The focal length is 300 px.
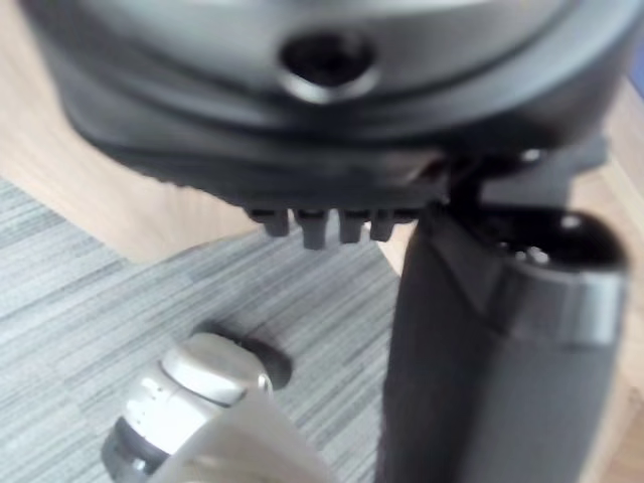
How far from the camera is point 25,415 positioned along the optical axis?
1.452 feet

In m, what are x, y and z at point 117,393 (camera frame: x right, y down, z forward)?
(-0.357, 0.214, 0.488)

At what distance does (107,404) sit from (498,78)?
64.0cm

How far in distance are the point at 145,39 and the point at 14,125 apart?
217 millimetres

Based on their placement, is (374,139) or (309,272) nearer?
(374,139)

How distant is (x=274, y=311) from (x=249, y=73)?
58.2 centimetres

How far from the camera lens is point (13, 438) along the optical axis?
16.96 inches

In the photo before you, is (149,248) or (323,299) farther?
(323,299)

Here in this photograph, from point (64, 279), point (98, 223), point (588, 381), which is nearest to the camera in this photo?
point (588, 381)

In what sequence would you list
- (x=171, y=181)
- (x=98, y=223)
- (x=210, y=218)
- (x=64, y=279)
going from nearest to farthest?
(x=171, y=181) → (x=98, y=223) → (x=210, y=218) → (x=64, y=279)

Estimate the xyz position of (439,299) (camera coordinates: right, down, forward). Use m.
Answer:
(0.017, 0.006, 0.050)

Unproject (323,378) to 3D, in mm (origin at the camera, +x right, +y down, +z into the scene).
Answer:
(-26, 236, 605)

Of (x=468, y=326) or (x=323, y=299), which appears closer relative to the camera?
(x=468, y=326)

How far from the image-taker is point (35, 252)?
48.9cm

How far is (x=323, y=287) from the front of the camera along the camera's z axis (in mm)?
643

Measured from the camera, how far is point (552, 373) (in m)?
0.04

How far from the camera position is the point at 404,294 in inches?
2.38

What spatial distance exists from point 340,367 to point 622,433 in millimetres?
741

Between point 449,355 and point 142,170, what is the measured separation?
2.69 inches

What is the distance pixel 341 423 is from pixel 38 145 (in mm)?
606

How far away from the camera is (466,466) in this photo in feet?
0.15

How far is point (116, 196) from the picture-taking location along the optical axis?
0.948 ft

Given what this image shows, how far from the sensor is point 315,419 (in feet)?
1.92
